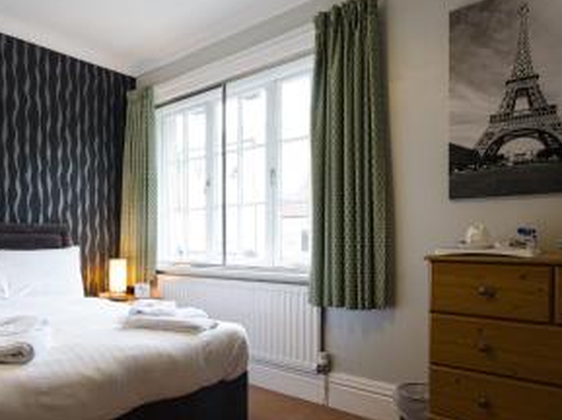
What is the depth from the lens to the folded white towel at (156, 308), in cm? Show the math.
Opposite edges: (130, 307), (179, 308)
Real span across the line of sight ~ 25.4 cm
Span in pixels = sqrt((179 - 130)**2 + (308 - 307)**2) = 49 px
Focal length ~ 420 px
Distance from the camera = focal length * real span / span in pixels = 420 * 25.4 / 49 = 217.7 cm
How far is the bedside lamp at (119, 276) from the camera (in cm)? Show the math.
Opposite edges: (118, 257), (118, 294)
Real span across the line of sight ~ 32.3 cm
Span in pixels = 294 - 257 = 37 px
Distance from the camera = focal length * real span / span in pixels = 420 * 32.3 / 37 = 366.6 cm
